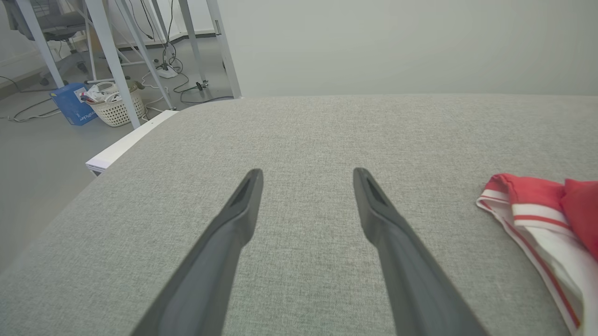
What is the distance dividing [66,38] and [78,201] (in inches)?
102.95

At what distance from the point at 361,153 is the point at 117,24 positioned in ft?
10.845

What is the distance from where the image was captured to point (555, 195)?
161 mm

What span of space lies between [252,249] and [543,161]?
0.291m

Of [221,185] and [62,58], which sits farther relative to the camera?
[62,58]

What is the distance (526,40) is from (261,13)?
596 millimetres

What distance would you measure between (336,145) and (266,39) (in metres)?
0.453

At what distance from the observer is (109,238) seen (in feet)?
0.684

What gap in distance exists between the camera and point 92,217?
23.5cm

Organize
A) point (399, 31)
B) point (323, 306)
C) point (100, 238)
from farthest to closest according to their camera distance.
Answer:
1. point (399, 31)
2. point (100, 238)
3. point (323, 306)

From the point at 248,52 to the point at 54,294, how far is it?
0.607 meters

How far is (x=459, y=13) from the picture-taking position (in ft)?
1.523

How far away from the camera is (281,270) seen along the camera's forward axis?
0.554 feet

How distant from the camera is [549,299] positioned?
0.134 metres

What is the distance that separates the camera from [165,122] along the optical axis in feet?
1.349

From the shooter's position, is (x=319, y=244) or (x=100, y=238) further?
(x=100, y=238)

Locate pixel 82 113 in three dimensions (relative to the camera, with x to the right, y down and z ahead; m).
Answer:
(-1.289, -0.272, 1.300)

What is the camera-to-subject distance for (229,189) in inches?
9.30

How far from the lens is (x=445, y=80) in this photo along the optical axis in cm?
55.7

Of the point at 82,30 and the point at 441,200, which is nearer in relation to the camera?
the point at 441,200

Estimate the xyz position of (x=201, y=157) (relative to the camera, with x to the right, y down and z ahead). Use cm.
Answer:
(-12.4, -0.2, 28.7)

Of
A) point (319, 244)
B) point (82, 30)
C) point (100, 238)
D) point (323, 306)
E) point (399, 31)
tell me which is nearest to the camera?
point (323, 306)

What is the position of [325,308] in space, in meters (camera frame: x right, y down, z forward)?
(0.017, 0.099, 0.148)
